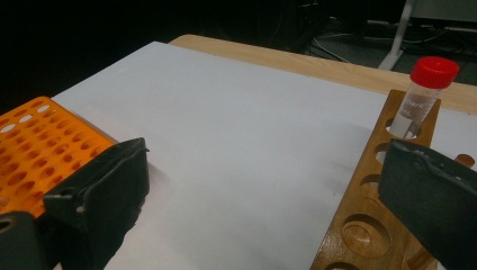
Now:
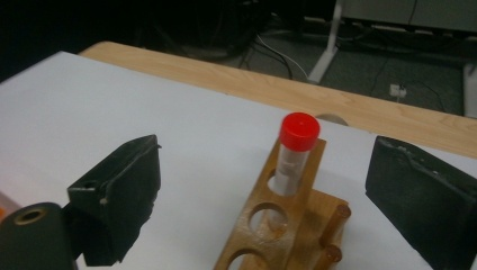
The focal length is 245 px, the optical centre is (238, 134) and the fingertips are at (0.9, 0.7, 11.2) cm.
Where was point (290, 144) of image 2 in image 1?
[424, 81]
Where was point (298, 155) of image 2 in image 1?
[428, 96]
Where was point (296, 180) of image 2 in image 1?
[417, 127]
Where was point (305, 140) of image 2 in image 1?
[444, 76]
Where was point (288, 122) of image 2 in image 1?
[424, 62]
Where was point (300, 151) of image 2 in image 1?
[435, 88]
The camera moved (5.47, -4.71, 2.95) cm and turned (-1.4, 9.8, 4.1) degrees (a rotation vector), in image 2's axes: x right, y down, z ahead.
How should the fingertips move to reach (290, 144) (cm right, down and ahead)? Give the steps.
Match in image 1: (424, 81)
Lens distortion: small
Corrected for the turn = (424, 81) rotated by (1.4, -9.8, -4.1) degrees = (362, 70)
Disparity in y = 70 - 144 = -74 px
Pixels from centre = 70 - 134 = -64 px
Depth = (focal length × move down - pixels from centre × move ahead) / disparity = (245 × (-4.71) - (-64) × 2.95) / (-74) = (-1153.95 - (-188.8)) / (-74) = -965.15 / (-74) = 13.0 cm
Right of the camera = (x - centre x) × depth / focal length = (290 - 238) × 13.0 / 245 = 2.8 cm
Down from the camera = (y - centre y) × depth / focal length = (144 - 134) × 13.0 / 245 = 0.5 cm
From the fingertips = (right, down, depth) - fingertips = (2.8, 0.5, 13.0) - (0.9, 0.7, 11.2) = (1.9, -0.2, 1.8) cm
Would closing now pinch that exact spot? no
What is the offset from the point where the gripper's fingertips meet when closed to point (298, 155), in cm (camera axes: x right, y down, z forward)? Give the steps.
Match in image 1: (428, 96)
Lens distortion: small
Corrected for the turn = (428, 96) rotated by (1.4, -9.8, -4.1) degrees = (366, 83)
Disparity in y = 83 - 155 = -72 px
Pixels from centre = 83 - 134 = -51 px
Depth = (focal length × move down - pixels from centre × move ahead) / disparity = (245 × (-4.71) - (-51) × 2.95) / (-72) = (-1153.95 - (-150.45)) / (-72) = -1003.5 / (-72) = 13.9 cm
Right of the camera = (x - centre x) × depth / focal length = (298 - 238) × 13.9 / 245 = 3.4 cm
Down from the camera = (y - centre y) × depth / focal length = (155 - 134) × 13.9 / 245 = 1.2 cm
From the fingertips = (right, down, depth) - fingertips = (3.4, 1.2, 13.9) - (0.9, 0.7, 11.2) = (2.5, 0.5, 2.7) cm
Would closing now pinch that exact spot? no
